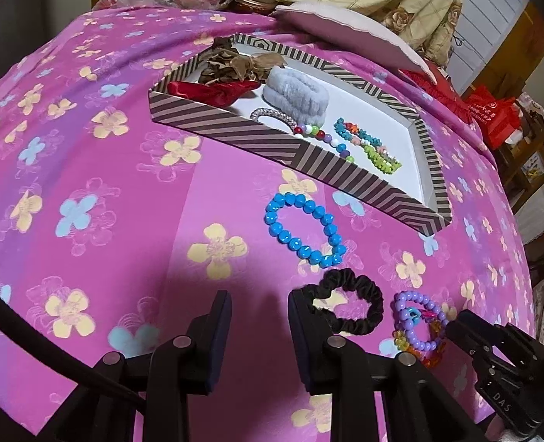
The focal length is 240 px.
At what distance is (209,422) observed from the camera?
105mm

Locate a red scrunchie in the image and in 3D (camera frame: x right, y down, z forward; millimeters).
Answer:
(214, 89), at (-56, -134, 209)

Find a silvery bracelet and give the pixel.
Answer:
(273, 114)

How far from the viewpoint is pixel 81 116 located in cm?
18.4

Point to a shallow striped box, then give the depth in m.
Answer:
[268,143], 0.196 m

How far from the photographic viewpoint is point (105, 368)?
0.177 ft

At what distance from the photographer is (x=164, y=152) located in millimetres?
189

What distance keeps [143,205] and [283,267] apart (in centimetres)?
11.5

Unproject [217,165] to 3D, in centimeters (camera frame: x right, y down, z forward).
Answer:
(-4.7, -4.8, 19.7)

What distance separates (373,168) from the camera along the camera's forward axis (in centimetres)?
25.5

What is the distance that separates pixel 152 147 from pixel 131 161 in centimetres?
2.4

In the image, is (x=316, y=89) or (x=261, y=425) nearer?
(x=261, y=425)

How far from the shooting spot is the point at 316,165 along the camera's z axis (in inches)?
7.98

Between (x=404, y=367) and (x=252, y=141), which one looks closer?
(x=404, y=367)

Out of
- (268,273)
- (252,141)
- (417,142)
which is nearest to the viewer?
(268,273)

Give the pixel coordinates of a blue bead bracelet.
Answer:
[305,230]

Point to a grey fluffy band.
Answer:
(294,89)

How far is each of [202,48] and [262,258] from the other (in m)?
0.36

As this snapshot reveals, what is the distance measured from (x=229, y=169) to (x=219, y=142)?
0.03 metres

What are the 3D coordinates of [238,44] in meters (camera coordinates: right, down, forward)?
(-0.049, -0.288, 0.306)

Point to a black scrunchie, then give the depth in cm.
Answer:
(353, 305), 17.0 cm

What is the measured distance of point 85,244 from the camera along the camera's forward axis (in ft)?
0.44

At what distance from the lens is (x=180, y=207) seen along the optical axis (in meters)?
0.17
